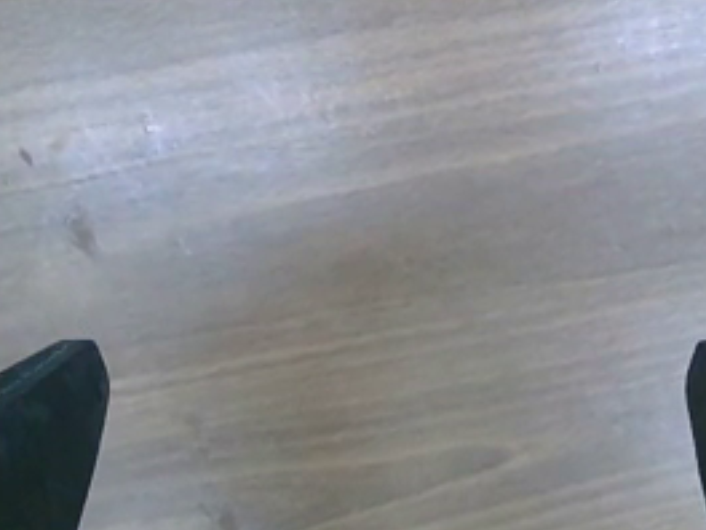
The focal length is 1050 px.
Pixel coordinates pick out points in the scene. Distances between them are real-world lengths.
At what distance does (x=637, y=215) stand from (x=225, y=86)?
0.120 m

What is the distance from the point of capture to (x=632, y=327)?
294 millimetres

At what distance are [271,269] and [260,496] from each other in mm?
62

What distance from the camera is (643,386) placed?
29.5 cm

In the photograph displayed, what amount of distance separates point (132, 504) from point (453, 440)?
0.291 ft

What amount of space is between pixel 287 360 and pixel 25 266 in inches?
2.89

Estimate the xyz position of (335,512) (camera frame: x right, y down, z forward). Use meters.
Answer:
(-0.004, 0.068, 0.293)

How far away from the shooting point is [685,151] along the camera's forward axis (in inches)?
11.51

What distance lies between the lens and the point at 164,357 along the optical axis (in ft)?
0.944

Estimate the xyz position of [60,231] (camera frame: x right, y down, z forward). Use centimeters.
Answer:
(-7.7, -0.9, 28.5)

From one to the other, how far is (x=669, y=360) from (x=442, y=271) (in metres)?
0.071

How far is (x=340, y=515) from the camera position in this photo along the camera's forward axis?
293 millimetres

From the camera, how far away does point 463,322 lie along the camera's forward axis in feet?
0.956

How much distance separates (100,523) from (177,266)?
72 millimetres

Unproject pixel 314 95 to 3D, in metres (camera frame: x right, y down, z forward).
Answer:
(-0.010, -0.046, 0.286)

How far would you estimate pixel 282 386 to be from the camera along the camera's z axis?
0.290m

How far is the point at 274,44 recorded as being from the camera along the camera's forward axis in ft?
0.934

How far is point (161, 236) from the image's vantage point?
286 mm
